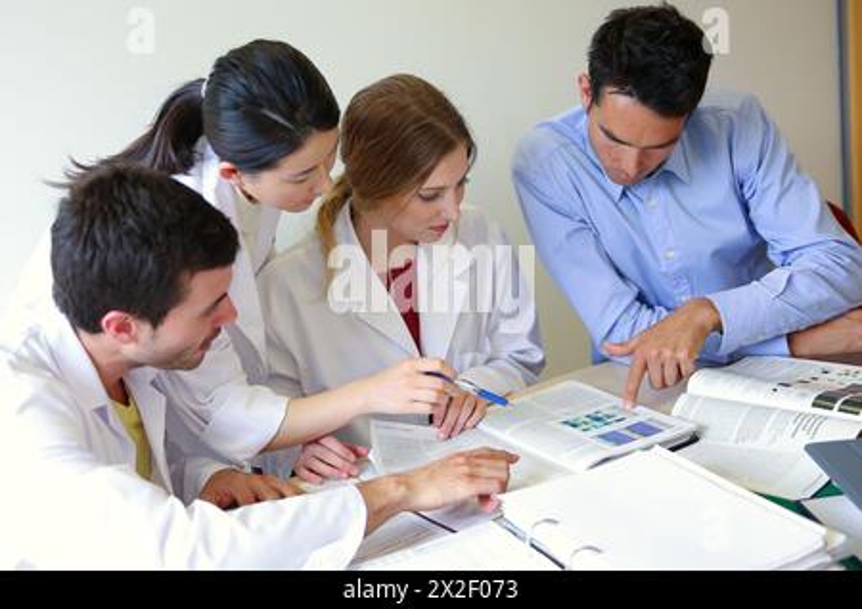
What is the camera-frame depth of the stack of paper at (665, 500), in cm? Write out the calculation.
Edges: (509, 525), (822, 525)
Actual size parallel to the image plane ≈ 35.3 cm
Apparent size = 822 − 509 = 313 px
Focal length ≈ 820 px
Depth = focal length × actual size / apparent size = 820 × 35.3 / 313 = 92.5 cm
